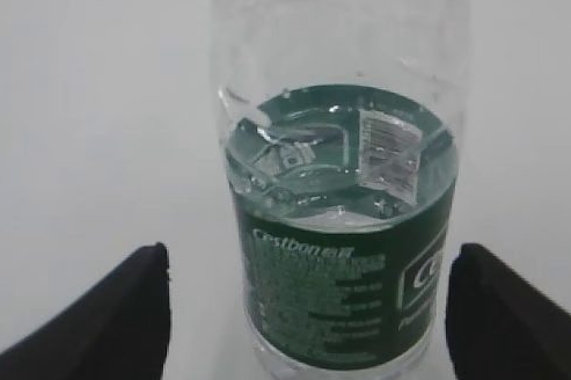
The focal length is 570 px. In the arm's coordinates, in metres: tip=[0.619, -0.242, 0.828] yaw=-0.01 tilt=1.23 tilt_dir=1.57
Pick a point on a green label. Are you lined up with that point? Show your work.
Green label: at (343, 300)
Where the gripper would land if lowered straight down: (305, 338)
Offset right in the image ~ 0.009 m
Offset up in the image ~ 0.003 m
Image right, in the arm's axes = (cos(yaw), sin(yaw)) = (cos(-0.01), sin(-0.01)) = (1.000, -0.010)
Image up, in the arm's axes = (-sin(yaw), cos(yaw)) = (0.010, 1.000)
Move = offset right * image right + offset up * image up = 0.009 * (1.000, -0.010) + 0.003 * (0.010, 1.000) = (0.009, 0.003) m
Target = tip + move = (0.619, -0.242) + (0.009, 0.003) = (0.628, -0.239) m
Distance to move = sqrt(0.009**2 + 0.003**2) = 0.009 m
Lined up (within 0.02 m)? 0.009 < 0.02, so yes
